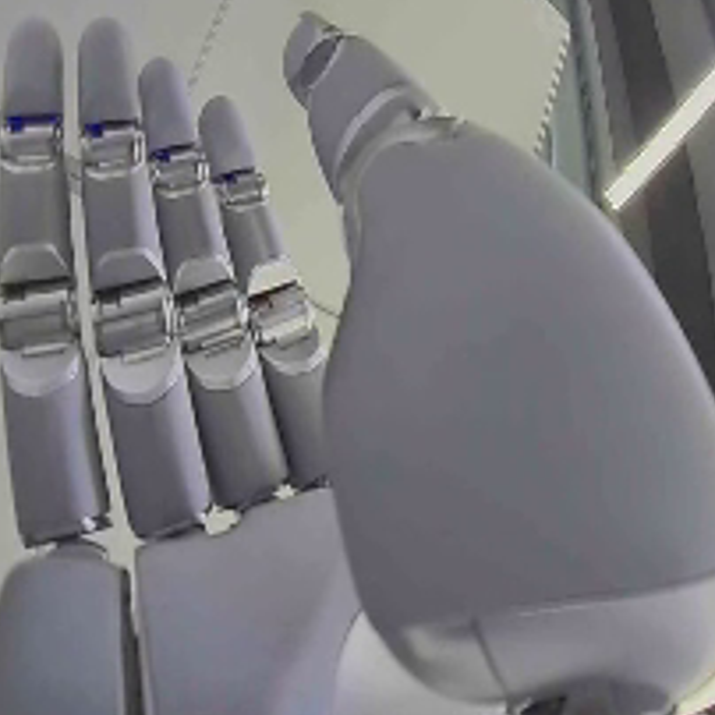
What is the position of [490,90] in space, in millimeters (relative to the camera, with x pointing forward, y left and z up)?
(1064, -331, 517)

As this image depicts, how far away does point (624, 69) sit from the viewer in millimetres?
1871

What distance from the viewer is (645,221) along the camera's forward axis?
182.7 cm

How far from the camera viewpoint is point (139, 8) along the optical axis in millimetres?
771

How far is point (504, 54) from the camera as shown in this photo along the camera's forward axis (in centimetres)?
104.7

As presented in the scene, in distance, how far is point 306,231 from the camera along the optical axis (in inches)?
40.33

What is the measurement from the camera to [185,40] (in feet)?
2.70

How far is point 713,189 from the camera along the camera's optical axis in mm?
1590

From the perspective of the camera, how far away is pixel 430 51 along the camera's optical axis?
98.4 centimetres

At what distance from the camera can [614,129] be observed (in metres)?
1.89

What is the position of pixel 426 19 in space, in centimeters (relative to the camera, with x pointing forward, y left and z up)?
(95.6, -15.7, 60.9)
